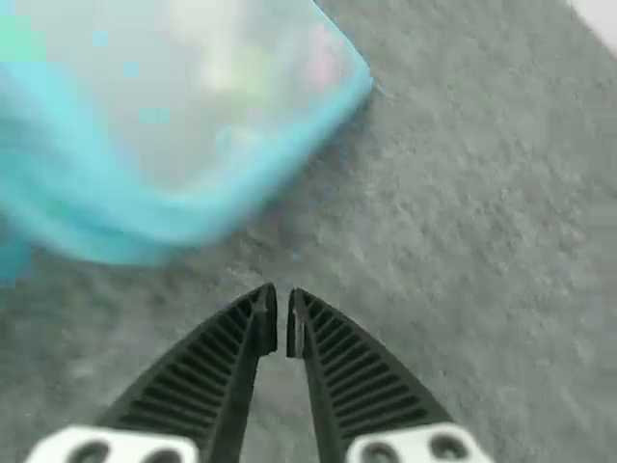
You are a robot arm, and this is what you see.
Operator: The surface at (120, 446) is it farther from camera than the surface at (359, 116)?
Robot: nope
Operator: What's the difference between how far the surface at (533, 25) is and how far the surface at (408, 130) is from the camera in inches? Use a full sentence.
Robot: The depth of the surface at (533, 25) minus the depth of the surface at (408, 130) comes out to 1.7 inches.
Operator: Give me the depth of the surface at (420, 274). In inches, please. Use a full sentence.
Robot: The surface at (420, 274) is at a depth of 9.6 inches.
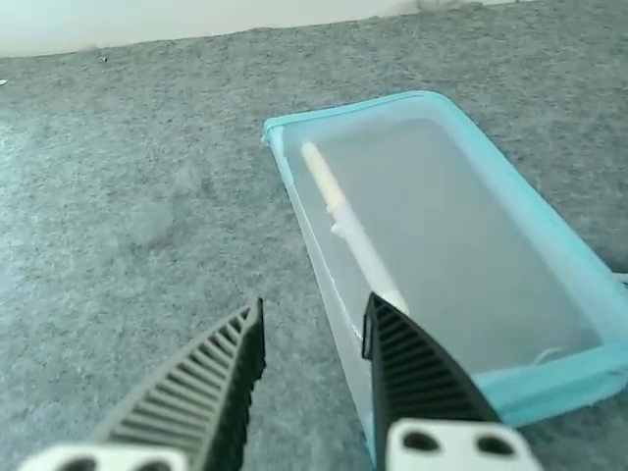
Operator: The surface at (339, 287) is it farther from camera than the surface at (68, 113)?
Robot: nope
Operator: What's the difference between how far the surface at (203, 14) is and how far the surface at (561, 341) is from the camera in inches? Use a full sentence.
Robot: The depth of the surface at (203, 14) minus the depth of the surface at (561, 341) comes out to 7.5 inches.
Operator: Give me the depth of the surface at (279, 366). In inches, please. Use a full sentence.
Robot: The surface at (279, 366) is at a depth of 8.3 inches.
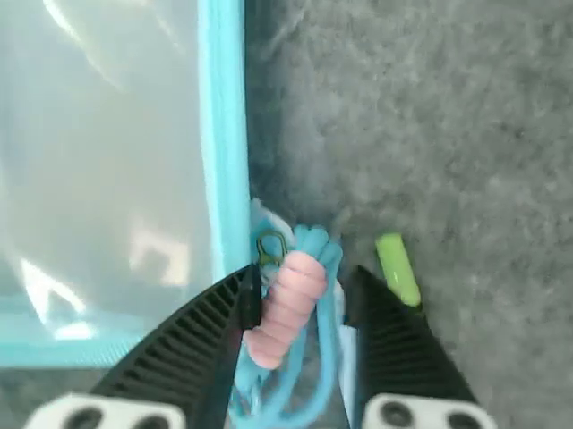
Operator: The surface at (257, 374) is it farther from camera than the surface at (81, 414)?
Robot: yep
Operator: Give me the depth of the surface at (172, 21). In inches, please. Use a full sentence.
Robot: The surface at (172, 21) is at a depth of 5.4 inches.
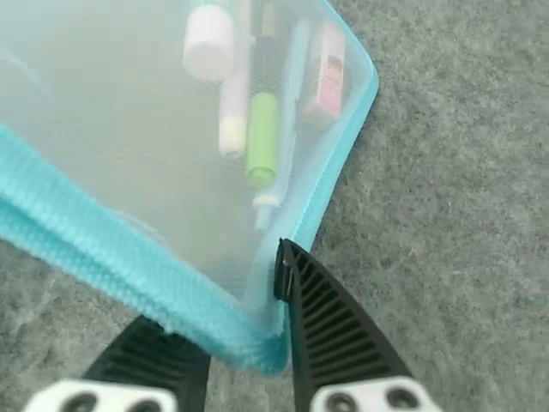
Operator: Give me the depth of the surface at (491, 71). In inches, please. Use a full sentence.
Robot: The surface at (491, 71) is at a depth of 9.4 inches.
